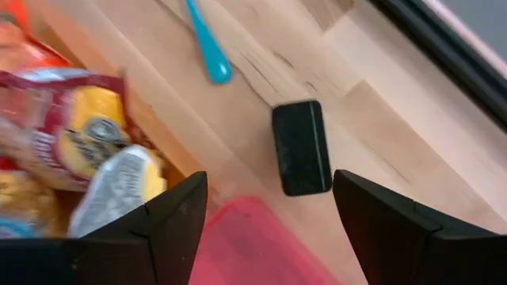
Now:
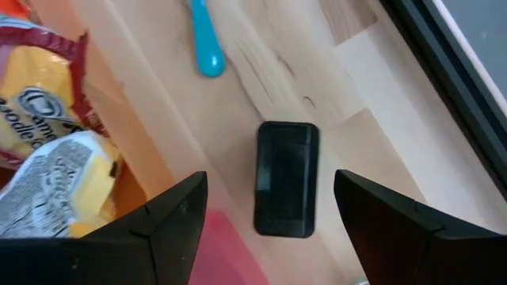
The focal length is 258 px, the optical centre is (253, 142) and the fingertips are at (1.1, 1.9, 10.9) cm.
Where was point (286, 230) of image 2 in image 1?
[309, 189]
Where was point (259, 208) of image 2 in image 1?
[285, 180]
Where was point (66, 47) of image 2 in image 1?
[114, 84]
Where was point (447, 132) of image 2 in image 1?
[442, 90]
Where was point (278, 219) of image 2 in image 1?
[302, 180]
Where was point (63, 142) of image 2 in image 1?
[122, 156]
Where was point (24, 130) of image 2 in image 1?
[89, 154]
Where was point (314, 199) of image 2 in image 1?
[327, 159]
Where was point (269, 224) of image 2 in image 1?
[296, 185]
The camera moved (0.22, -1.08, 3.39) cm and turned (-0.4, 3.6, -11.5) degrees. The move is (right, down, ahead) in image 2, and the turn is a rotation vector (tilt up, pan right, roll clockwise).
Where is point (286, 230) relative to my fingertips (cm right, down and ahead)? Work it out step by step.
In image 1: (309, 189)
Lens distortion: small
Corrected for the turn = (309, 189) rotated by (0.4, -3.6, 11.5) degrees = (282, 195)
Parallax in y = 195 - 230 = -35 px
Pixels from centre = 195 - 142 = 53 px
Depth = (focal length * move down - pixels from centre * move ahead) / parallax = (258 * (-1.08) - 53 * 3.39) / (-35) = (-278.64 - 179.67) / (-35) = -458.31 / (-35) = 13.1 cm
Right of the camera = (x - centre x) * depth / focal length = (286 - 253) * 13.1 / 258 = 1.7 cm
Down from the camera = (y - centre y) * depth / focal length = (230 - 142) * 13.1 / 258 = 4.5 cm
Offset = (right, down, depth) - fingertips = (1.7, 4.5, 13.1) - (1.1, 1.9, 10.9) = (0.6, 2.6, 2.2) cm
Would the fingertips close on that exact spot? no
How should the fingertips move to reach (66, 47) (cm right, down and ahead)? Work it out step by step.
In image 1: (114, 84)
Lens distortion: small
Corrected for the turn = (114, 84) rotated by (0.4, -3.6, 11.5) degrees = (107, 51)
Parallax in x = 107 - 66 = 41 px
Pixels from centre = 107 - 253 = -146 px
Depth = (focal length * move right - pixels from centre * move ahead) / parallax = (258 * 0.22 - (-146) * 3.39) / 41 = (56.76 - (-494.94)) / 41 = 551.7 / 41 = 13.5 cm
Right of the camera = (x - centre x) * depth / focal length = (66 - 253) * 13.5 / 258 = -9.8 cm
Down from the camera = (y - centre y) * depth / focal length = (47 - 142) * 13.5 / 258 = -5.0 cm
Offset = (right, down, depth) - fingertips = (-9.8, -5.0, 13.5) - (1.1, 1.9, 10.9) = (-10.9, -6.9, 2.6) cm
Would the fingertips close on that exact spot? no
